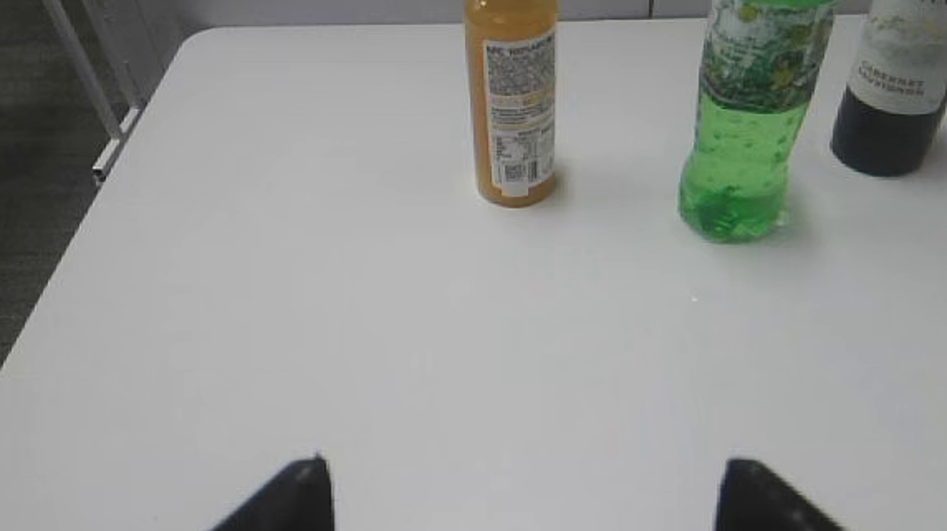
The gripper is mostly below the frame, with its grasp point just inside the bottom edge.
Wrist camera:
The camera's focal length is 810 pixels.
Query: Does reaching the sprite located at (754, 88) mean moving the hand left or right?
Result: right
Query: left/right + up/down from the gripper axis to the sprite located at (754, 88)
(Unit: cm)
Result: right by 12.0; up by 3.0
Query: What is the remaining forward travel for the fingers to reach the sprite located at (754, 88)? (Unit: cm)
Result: 32.1
